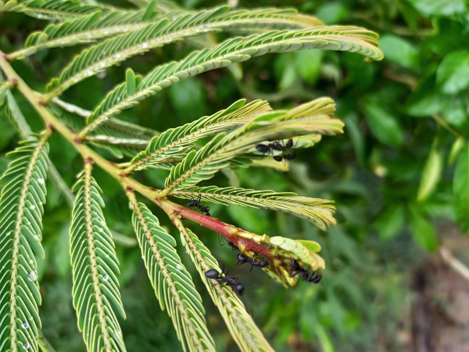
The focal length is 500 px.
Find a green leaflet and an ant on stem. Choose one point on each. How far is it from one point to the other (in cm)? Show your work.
Green leaflet: at (234, 56), depth ≈ 10.5 cm
Ant on stem: at (226, 280), depth ≈ 9.9 cm
Difference in the image plane ≈ 4.6 cm
Depth difference = 10.5 − 9.9 = 0.6 cm
Straight-line distance = √(difference in the image plane² + depth difference²) = √(4.6² + 0.6²) = 4.6 cm
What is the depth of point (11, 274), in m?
0.103
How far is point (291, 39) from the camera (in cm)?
10.5
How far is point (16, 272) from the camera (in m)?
0.103
